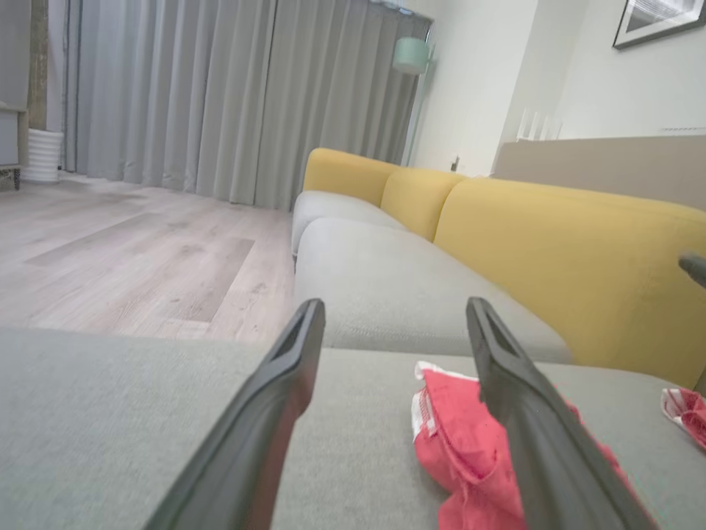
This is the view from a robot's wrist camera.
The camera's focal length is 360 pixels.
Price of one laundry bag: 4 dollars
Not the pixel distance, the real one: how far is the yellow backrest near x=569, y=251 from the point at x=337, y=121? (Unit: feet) 10.0 ft
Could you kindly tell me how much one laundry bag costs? One laundry bag costs 4 dollars.
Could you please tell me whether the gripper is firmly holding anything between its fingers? No, the gripper's fingers are open with nothing gripped between them.
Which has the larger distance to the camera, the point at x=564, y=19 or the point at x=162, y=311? The point at x=564, y=19
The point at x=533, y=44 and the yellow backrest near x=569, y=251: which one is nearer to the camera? The yellow backrest near x=569, y=251
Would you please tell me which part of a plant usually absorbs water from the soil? The roots usually absorb water from the soil.
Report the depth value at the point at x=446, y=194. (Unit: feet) 5.6 ft
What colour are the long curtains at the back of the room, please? The curtains are grey.
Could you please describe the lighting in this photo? Bright, soft and even
